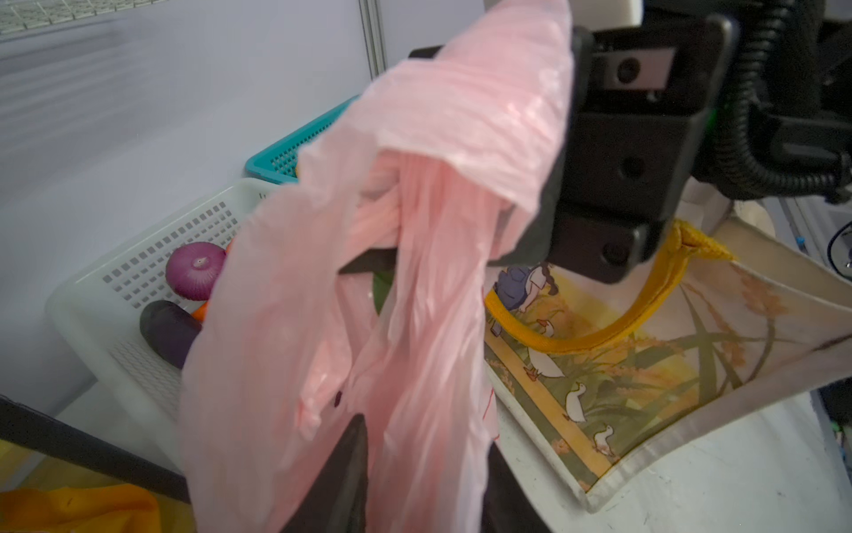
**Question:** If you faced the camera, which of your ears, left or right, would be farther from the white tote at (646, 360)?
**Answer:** right

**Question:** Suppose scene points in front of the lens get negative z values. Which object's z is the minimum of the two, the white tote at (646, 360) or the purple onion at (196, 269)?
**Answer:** the purple onion

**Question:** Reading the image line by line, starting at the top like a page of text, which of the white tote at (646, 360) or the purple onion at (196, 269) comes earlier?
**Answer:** the purple onion

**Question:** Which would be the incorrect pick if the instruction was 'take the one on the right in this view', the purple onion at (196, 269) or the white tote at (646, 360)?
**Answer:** the purple onion

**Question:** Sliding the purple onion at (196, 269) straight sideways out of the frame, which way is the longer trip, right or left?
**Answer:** right

